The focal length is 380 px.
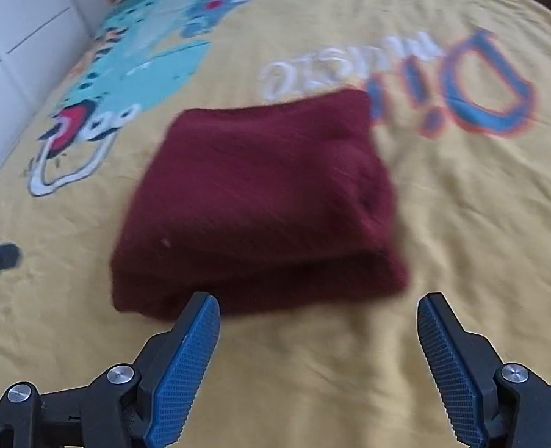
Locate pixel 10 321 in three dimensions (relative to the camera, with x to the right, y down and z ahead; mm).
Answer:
(-369, 139, 413)

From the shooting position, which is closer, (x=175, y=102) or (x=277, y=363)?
(x=277, y=363)

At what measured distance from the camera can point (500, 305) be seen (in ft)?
0.755

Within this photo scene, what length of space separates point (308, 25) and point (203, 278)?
57.2 centimetres

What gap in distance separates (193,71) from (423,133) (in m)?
0.484

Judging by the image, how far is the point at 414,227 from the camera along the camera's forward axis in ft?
0.968

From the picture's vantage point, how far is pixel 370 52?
0.509 meters

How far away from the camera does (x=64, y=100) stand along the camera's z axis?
93.5 centimetres

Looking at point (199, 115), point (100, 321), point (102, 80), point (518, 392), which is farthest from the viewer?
point (102, 80)

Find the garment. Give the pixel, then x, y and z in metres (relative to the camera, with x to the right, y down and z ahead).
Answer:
(263, 202), at (-0.009, -0.015, 0.270)

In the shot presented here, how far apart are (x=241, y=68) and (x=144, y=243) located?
0.421 m

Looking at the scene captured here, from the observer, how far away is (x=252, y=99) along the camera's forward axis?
51.6cm

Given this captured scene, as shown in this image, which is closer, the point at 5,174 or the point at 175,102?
the point at 175,102

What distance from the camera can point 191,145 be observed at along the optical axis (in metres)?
0.362

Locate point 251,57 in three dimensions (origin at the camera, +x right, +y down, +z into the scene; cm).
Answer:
(-4.8, -29.3, 62.2)

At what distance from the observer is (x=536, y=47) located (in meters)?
0.402

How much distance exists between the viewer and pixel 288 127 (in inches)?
13.84

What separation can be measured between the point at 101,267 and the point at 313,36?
19.95 inches
